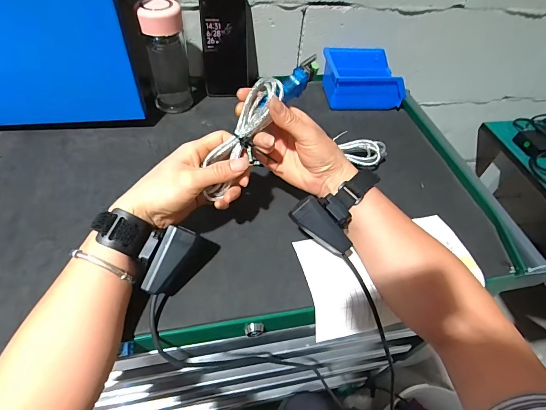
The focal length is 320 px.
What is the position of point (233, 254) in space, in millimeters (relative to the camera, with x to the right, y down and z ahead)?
(-46, 58, 384)

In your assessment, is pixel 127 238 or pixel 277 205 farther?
pixel 277 205

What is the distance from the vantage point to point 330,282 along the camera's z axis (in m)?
0.364

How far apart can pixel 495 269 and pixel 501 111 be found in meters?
0.659

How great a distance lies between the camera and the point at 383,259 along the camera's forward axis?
34.3 centimetres

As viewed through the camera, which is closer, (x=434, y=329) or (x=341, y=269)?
(x=434, y=329)

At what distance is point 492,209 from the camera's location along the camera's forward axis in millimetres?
461

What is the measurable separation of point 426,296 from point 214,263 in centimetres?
22.7

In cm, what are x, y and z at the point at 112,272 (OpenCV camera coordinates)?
(-14.5, 6.1, 29.3)

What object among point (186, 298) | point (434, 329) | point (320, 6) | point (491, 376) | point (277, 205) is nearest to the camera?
point (491, 376)

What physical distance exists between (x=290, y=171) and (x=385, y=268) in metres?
0.150

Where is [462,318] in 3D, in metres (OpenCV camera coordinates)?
(0.176, 0.105, 0.301)

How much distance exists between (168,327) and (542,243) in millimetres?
1103

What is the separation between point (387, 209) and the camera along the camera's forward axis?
35.1 centimetres

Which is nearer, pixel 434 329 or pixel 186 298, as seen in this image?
pixel 434 329

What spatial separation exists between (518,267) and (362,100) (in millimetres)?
359

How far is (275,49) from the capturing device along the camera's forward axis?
61.3 cm

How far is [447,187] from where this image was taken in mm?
482

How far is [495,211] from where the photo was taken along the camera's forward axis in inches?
18.00

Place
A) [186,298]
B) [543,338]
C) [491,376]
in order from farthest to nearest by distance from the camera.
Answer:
[543,338] > [186,298] > [491,376]

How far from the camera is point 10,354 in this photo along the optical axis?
25.8cm

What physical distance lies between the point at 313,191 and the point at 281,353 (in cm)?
25.3

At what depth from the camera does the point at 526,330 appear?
1254mm
